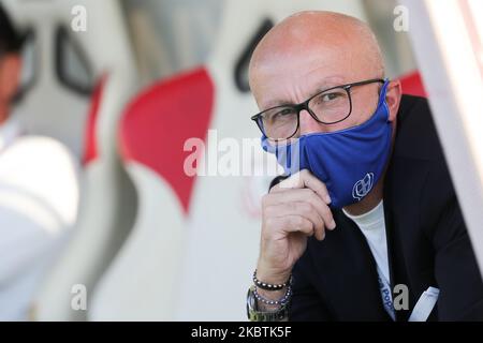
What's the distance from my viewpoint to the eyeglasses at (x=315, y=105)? 129.7 cm.
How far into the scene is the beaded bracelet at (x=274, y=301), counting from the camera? 136.6 cm.
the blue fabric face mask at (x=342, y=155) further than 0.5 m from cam Yep.
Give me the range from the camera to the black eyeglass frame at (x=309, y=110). 129.7 cm.
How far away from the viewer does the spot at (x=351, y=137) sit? 128.9 cm.
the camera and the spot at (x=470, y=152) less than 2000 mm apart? Yep.
